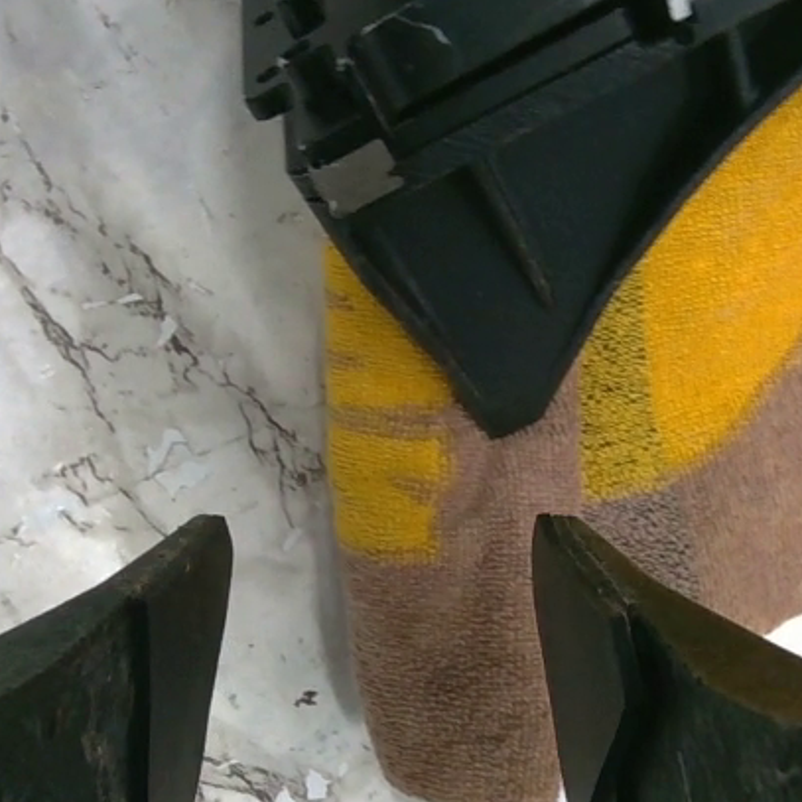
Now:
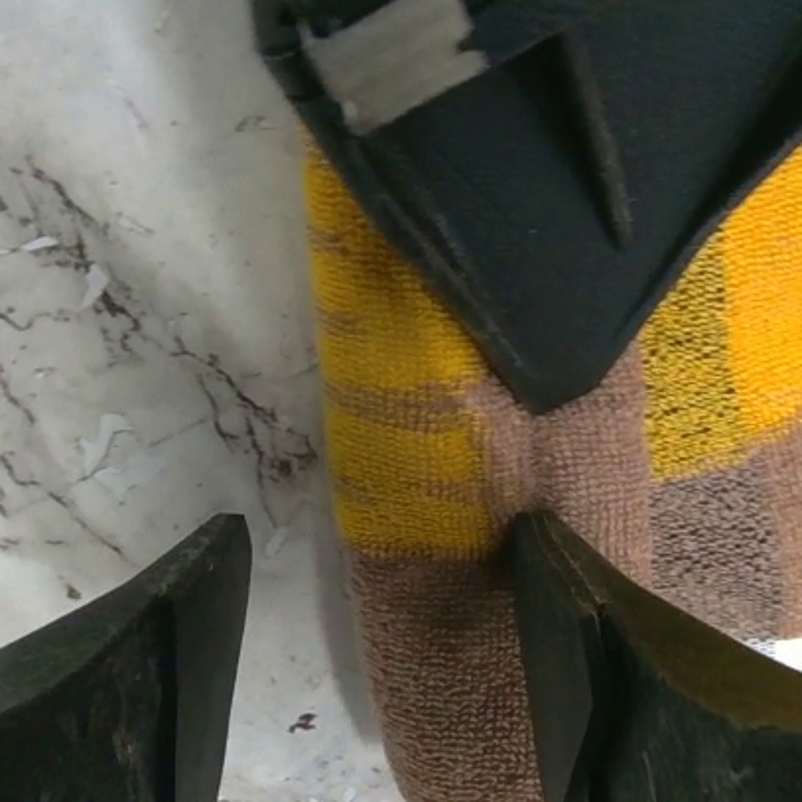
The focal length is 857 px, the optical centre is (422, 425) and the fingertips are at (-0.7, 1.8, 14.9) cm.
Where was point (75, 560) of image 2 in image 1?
[134, 544]
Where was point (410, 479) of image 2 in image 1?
[392, 487]
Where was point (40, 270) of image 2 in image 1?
[128, 318]
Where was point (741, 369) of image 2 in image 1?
[661, 413]
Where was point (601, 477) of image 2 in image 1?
[543, 491]
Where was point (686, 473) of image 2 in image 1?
[618, 495]
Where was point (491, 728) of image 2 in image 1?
[434, 700]
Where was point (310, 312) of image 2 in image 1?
[324, 356]
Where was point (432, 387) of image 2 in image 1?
[410, 406]
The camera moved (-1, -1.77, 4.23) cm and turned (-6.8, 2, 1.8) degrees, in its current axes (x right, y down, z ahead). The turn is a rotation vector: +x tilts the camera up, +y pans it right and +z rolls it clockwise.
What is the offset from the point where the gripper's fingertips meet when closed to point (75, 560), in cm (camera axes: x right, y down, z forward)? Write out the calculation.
Match in image 1: (134, 544)
Lens distortion: small
Without the rotation = (134, 544) rotated by (6.8, -2, -1.8) degrees = (106, 452)
Shift in y = 452 - 560 = -108 px
Pixels from centre = 452 - 425 = 27 px
Depth = (focal length · move down - pixels from centre · move ahead) / shift = (857 · (-1.77) - 27 · 4.23) / (-108) = (-1516.89 - 114.21) / (-108) = -1631.1 / (-108) = 15.1 cm
Right of the camera = (x - centre x) · depth / focal length = (75 - 422) · 15.1 / 857 = -6.1 cm
Down from the camera = (y - centre y) · depth / focal length = (560 - 425) · 15.1 / 857 = 2.4 cm
From the fingertips = (right, down, depth) - fingertips = (-6.1, 2.4, 15.1) - (-0.7, 1.8, 14.9) = (-5.4, 0.6, 0.2) cm
Would the fingertips close on that exact spot? no
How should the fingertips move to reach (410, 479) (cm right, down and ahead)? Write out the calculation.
Match in image 1: (392, 487)
Lens distortion: small
Without the rotation = (392, 487) rotated by (6.8, -2, -1.8) degrees = (362, 387)
Shift in y = 387 - 479 = -92 px
Pixels from centre = 387 - 425 = -38 px
Depth = (focal length · move down - pixels from centre · move ahead) / shift = (857 · (-1.77) - (-38) · 4.23) / (-92) = (-1516.89 - (-160.74)) / (-92) = -1356.15 / (-92) = 14.7 cm
Right of the camera = (x - centre x) · depth / focal length = (410 - 422) · 14.7 / 857 = -0.2 cm
Down from the camera = (y - centre y) · depth / focal length = (479 - 425) · 14.7 / 857 = 0.9 cm
From the fingertips = (right, down, depth) - fingertips = (-0.2, 0.9, 14.7) - (-0.7, 1.8, 14.9) = (0.5, -0.9, -0.2) cm
Would the fingertips close on that exact spot? maybe
